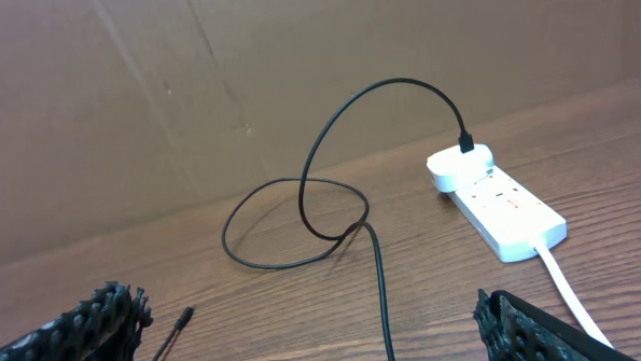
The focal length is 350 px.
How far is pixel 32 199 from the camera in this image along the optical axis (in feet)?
2.331

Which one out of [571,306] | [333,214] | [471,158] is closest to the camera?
[571,306]

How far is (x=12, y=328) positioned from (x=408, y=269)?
1.937ft

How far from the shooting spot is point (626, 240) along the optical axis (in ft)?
0.957

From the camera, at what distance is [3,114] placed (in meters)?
0.628

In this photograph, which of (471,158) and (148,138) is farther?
(148,138)

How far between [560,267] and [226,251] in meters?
0.390

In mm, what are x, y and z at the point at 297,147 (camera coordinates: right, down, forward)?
(-40, -59, 621)

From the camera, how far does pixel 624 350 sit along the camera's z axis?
0.731ft

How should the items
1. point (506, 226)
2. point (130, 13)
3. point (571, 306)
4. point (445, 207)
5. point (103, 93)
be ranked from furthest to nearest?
1. point (103, 93)
2. point (130, 13)
3. point (445, 207)
4. point (506, 226)
5. point (571, 306)

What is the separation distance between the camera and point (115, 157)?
653 millimetres

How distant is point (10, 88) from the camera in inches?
23.83

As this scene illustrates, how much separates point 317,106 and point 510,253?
1.238ft

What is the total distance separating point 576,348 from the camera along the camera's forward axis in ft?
0.211

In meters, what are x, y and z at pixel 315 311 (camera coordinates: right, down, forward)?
(-0.005, 0.128, 0.341)

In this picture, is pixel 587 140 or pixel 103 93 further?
pixel 103 93

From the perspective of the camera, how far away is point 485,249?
0.336m

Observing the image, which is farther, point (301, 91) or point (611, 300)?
point (301, 91)

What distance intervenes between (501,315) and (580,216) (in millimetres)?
317

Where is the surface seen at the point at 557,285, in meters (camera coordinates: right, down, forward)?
(0.174, 0.077, 0.257)

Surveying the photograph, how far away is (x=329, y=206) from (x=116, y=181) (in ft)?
1.459

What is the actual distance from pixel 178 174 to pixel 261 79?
248 millimetres

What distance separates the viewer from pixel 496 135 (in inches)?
20.68
